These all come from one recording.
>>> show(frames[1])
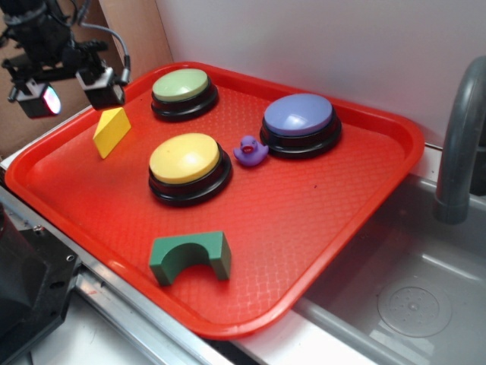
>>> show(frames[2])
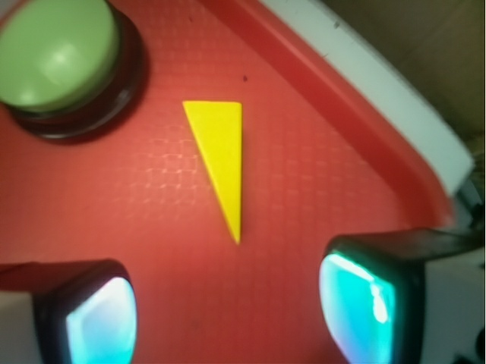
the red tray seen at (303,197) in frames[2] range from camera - 14.1 cm
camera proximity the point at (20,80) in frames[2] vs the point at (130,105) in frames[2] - The point at (20,80) in frames[2]
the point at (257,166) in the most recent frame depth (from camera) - 14.3 cm
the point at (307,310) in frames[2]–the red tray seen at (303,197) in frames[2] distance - 6.2 cm
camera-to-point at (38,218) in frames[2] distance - 13.5 cm
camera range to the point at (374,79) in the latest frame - 15.5 cm
